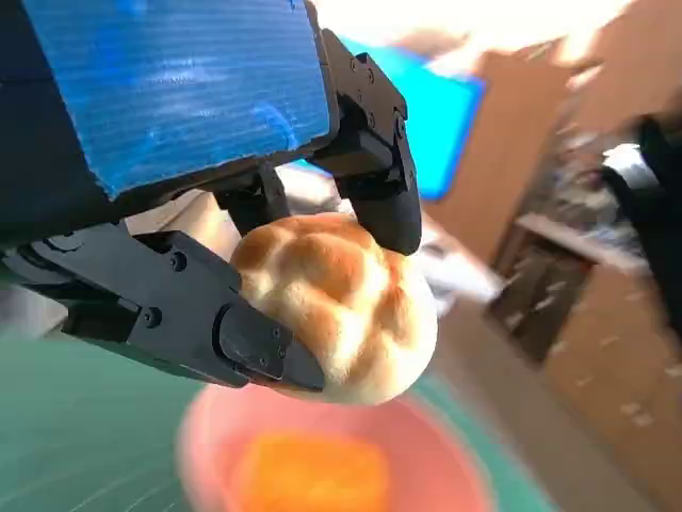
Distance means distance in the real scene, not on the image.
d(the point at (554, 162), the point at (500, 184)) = 16 inches.
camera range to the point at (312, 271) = 5 inches.
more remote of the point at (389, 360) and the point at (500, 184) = The point at (500, 184).
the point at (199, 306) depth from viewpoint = 3 inches.
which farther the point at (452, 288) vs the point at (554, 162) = The point at (554, 162).
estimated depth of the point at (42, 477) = 11 inches.
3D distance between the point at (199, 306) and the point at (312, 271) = 2 inches.
